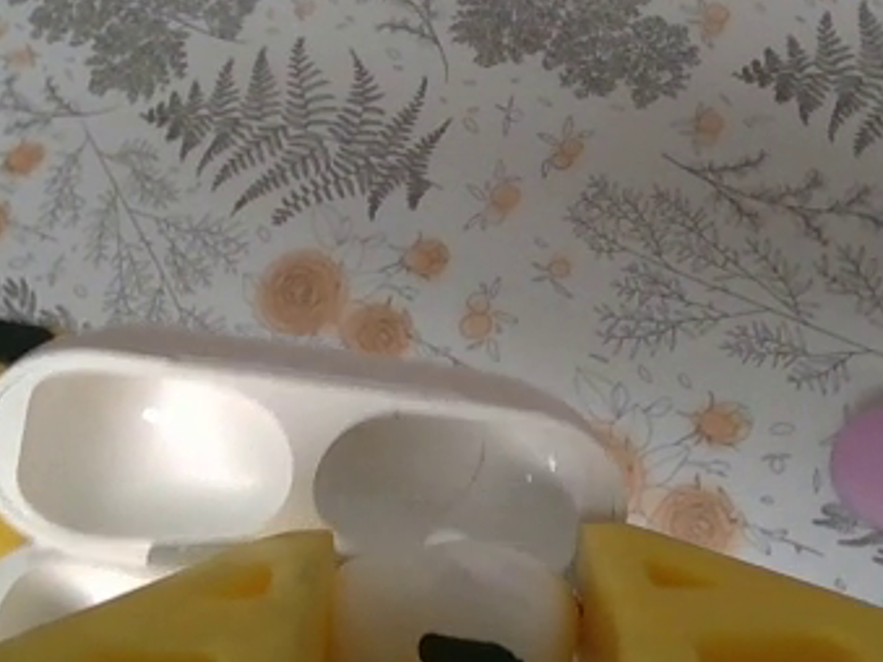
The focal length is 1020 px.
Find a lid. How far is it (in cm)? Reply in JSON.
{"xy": [139, 444], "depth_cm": 9.2}
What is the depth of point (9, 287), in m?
0.48
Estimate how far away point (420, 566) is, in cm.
8.3
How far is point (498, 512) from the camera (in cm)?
9.2
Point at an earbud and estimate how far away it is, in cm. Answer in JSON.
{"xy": [457, 626], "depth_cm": 8.1}
